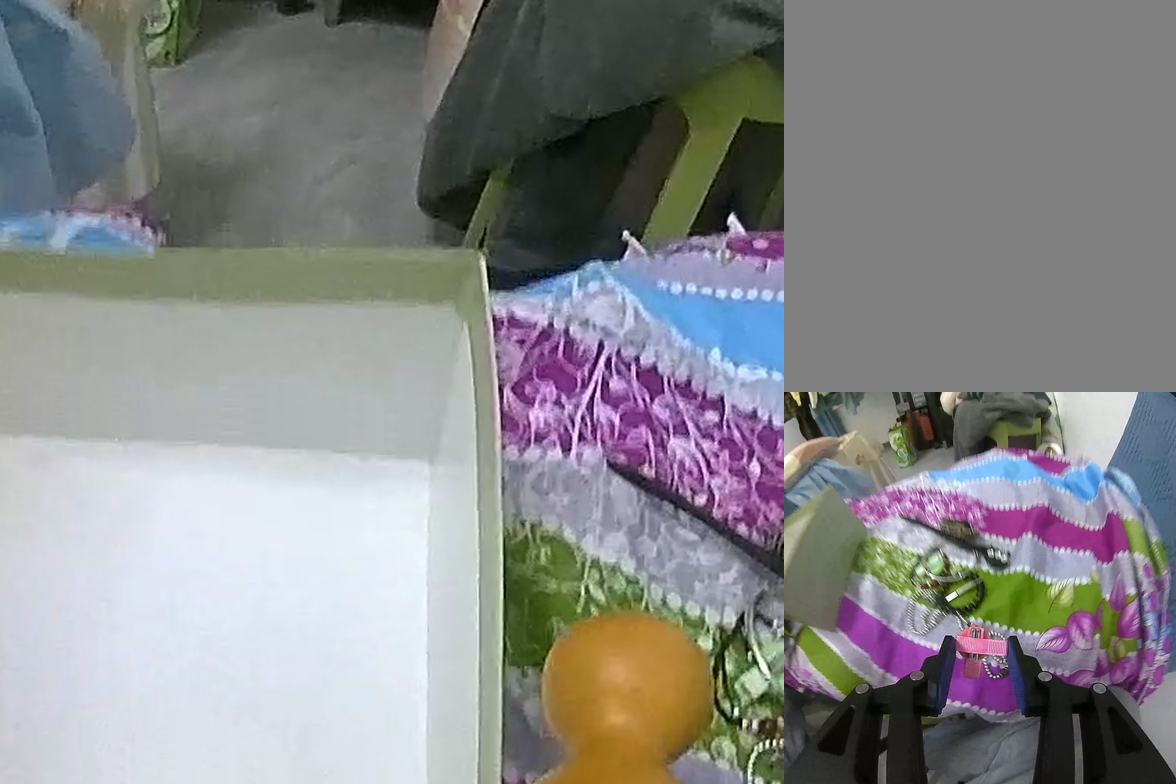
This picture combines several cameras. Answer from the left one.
From the camera, how far is the open box at (67, 527) in inches? Leave out the unit. 12.3
Could you estimate how far the surface at (588, 402) is from the camera in inches? Leave out the unit. 14.5
Can you tell me whether the surface at (266, 16) or the surface at (110, 560) is closer to the camera? surface at (110, 560)
How far into the scene is the surface at (186, 70), counting from the camera in inches? Leave out the unit. 54.8
Depth of the surface at (49, 557) from the viewer in inches? Leave out the unit. 11.9
For the surface at (563, 104) and the surface at (343, 175), whose distance to the camera is larger? surface at (343, 175)
